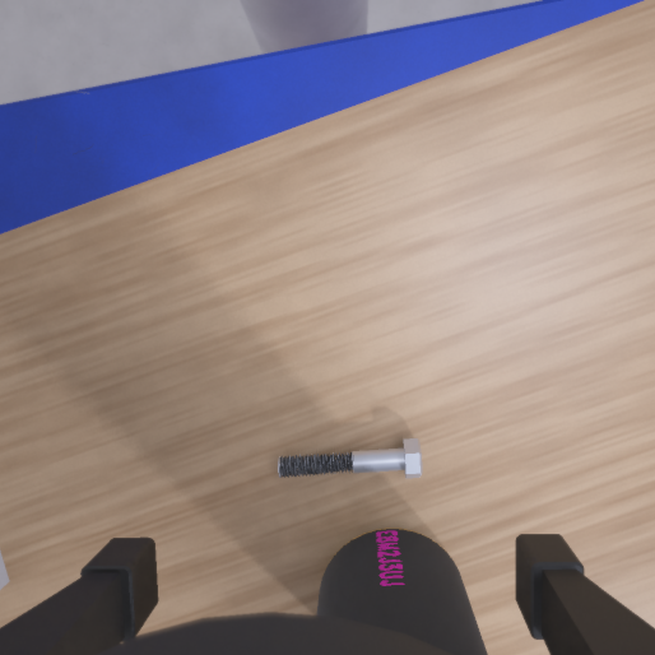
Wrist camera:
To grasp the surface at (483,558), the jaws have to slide right.
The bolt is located 3.2 inches from the end effector's fingertips.
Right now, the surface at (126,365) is 4.8 inches from the gripper tips.
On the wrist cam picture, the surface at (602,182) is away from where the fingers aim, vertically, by 3.9 inches up.
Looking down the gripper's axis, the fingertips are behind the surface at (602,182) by 3.6 inches.
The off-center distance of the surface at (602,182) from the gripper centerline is 3.4 inches to the right.
